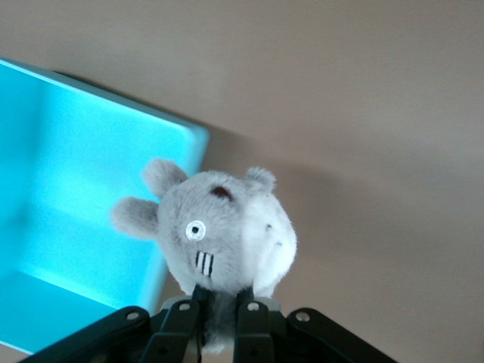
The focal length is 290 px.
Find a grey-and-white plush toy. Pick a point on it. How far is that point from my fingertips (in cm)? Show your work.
Where the fingertips would meet: pixel (225, 295), depth ≈ 16.4 cm
Grey-and-white plush toy: pixel (222, 231), depth ≈ 13.1 cm
Ahead = object depth - fingertip depth = 13.1 - 16.4 = -3.3 cm
Right of the fingertips ≈ 0.1 cm
Down from the fingertips ≈ -4.2 cm
Straight-line distance = sqrt(ahead^2 + right^2 + down^2) = sqrt((-3.3)^2 + 0.1^2 + (-4.2)^2) = 5.3 cm
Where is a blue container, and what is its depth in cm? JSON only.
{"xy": [78, 143], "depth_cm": 37.9}
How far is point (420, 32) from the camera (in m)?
0.308
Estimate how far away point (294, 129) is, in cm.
34.6
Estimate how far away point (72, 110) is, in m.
0.369
